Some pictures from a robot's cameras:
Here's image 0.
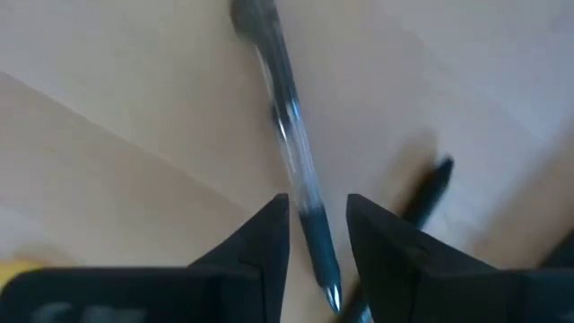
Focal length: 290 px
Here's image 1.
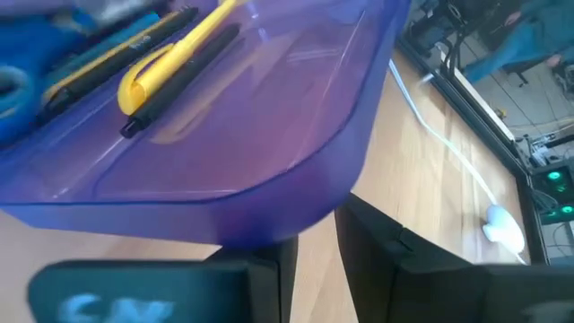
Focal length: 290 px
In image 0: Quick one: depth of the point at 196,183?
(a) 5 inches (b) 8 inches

a

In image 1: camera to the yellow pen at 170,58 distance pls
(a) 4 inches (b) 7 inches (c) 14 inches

b

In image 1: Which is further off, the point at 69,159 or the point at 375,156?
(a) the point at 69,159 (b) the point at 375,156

b

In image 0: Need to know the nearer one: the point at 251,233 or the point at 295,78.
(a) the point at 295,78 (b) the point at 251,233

b

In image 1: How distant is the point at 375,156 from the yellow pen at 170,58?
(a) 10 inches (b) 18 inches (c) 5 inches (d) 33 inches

a

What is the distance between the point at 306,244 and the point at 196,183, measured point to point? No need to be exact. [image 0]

2 inches

